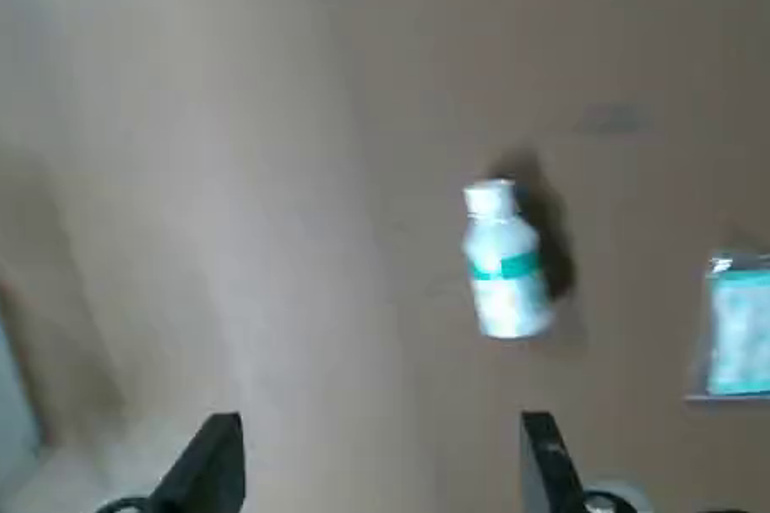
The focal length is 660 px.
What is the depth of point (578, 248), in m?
0.458
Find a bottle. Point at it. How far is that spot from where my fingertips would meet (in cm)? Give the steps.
Where the fingertips would meet: pixel (385, 432), depth ≈ 15.6 cm
Bottle: pixel (500, 245), depth ≈ 41.9 cm
Ahead = object depth − fingertip depth = 41.9 − 15.6 = 26.3 cm
Right of the fingertips ≈ 5.8 cm
Down from the fingertips ≈ -2.7 cm
Straight-line distance = √(ahead² + right² + down²) = √(26.3² + 5.8² + (-2.7)²) = 27.1 cm
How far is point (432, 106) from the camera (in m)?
0.449
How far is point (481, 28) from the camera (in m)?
0.435
